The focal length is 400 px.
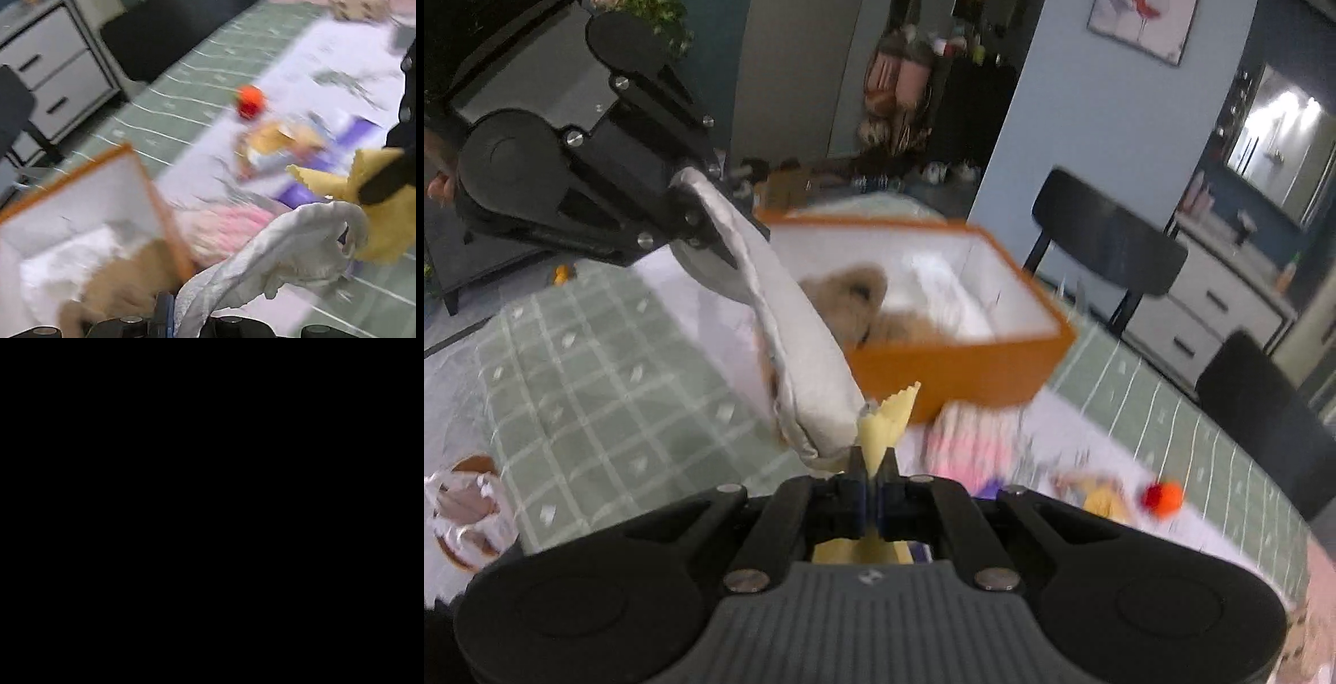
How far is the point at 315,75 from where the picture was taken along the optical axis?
0.623 m

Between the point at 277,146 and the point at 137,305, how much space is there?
0.255 metres

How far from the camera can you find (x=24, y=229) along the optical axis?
458 mm

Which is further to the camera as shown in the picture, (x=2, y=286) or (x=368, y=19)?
(x=368, y=19)

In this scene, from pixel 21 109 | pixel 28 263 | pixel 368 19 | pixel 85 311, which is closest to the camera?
pixel 85 311

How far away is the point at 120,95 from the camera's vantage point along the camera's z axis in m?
2.301

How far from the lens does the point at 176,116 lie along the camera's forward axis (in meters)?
0.663

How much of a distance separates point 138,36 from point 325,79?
43.7 centimetres

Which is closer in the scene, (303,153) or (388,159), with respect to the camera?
(388,159)

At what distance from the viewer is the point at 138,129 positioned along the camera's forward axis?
67.6cm

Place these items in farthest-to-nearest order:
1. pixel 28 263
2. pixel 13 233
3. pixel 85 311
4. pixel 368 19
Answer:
1. pixel 368 19
2. pixel 13 233
3. pixel 28 263
4. pixel 85 311

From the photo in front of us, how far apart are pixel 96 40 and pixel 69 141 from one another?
23.10 inches

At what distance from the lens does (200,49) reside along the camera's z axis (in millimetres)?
823

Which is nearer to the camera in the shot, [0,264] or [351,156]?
[351,156]

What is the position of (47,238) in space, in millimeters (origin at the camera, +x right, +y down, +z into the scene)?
(-204, 87, 478)

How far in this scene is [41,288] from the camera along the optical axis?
0.377 metres

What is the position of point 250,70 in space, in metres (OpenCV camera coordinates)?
(0.076, -0.175, 0.697)

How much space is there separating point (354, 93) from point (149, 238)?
0.356 m

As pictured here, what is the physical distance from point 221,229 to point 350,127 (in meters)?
0.172

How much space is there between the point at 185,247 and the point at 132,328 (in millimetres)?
301

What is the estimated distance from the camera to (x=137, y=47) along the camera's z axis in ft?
2.767

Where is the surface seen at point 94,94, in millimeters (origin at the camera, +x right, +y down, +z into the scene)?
(-636, -427, 2191)

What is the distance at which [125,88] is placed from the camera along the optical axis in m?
2.236
